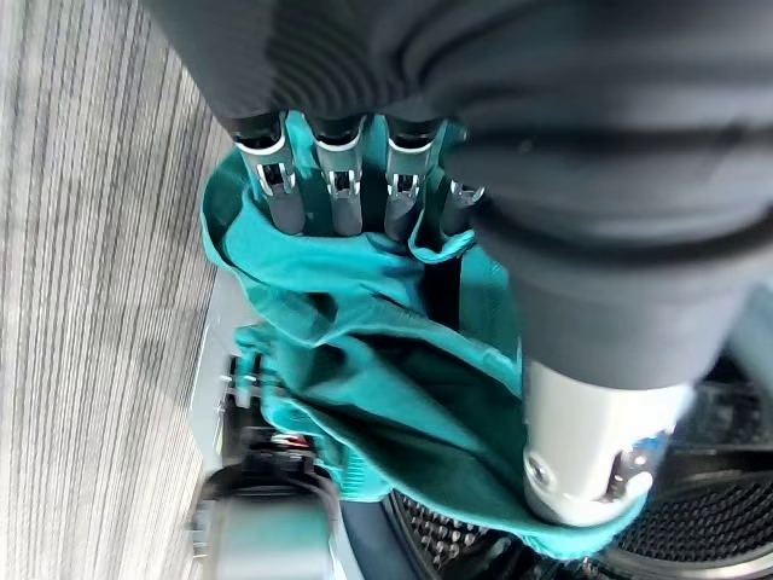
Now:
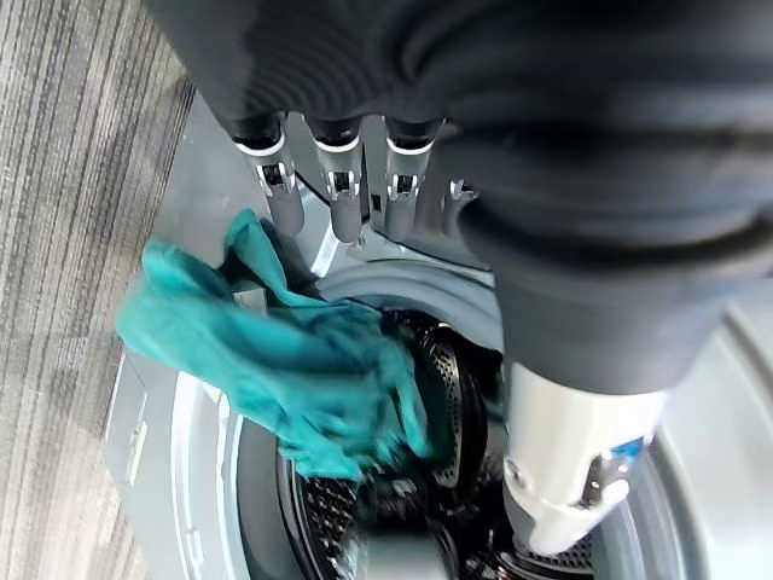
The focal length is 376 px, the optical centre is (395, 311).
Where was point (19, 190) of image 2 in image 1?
[112, 159]
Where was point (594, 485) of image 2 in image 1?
on the gripper
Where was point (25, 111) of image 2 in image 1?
[116, 77]
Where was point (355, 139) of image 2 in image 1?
on the gripper
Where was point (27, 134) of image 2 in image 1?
[117, 102]
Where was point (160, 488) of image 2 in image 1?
hidden
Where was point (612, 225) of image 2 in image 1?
on the gripper
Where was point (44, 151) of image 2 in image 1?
[133, 119]
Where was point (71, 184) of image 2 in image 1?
[159, 154]
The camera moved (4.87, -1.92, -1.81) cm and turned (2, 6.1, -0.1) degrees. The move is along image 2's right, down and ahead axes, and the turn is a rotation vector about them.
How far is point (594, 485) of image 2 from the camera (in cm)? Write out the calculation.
Match in image 1: it moves with the camera, so can't triangulate
Estimated depth ≈ 10.5 cm
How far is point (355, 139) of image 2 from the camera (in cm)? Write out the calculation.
Match in image 1: it moves with the camera, so can't triangulate
Estimated depth ≈ 13.4 cm
